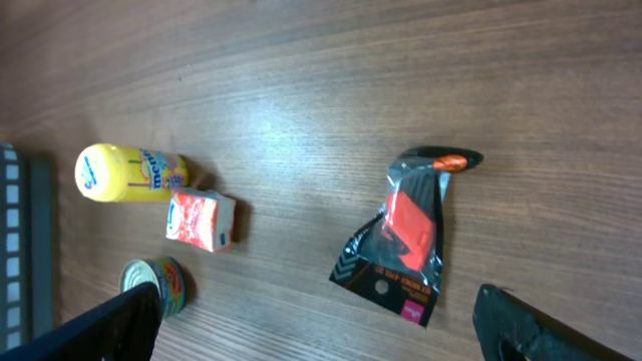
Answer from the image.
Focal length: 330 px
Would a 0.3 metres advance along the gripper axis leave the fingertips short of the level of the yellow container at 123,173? Nope.
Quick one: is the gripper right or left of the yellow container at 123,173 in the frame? Right.
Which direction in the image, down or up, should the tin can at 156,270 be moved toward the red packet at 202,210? Up.
